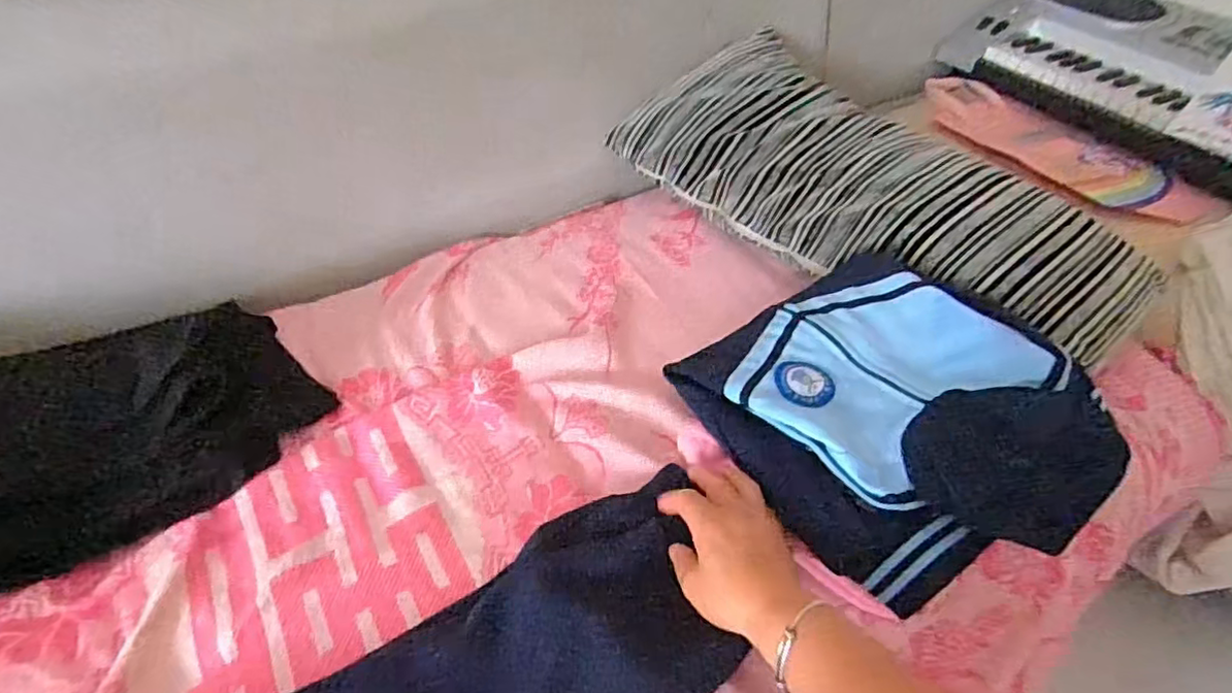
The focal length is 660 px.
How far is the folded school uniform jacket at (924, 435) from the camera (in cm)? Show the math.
Edges: (833, 271), (1059, 553)
Physical span ≈ 32.4 cm
Apparent span = √((1059 - 833)² + (553 - 271)²) = 361 px
Distance = focal length · physical span / apparent span = 660 · 32.4 / 361 = 59.2 cm
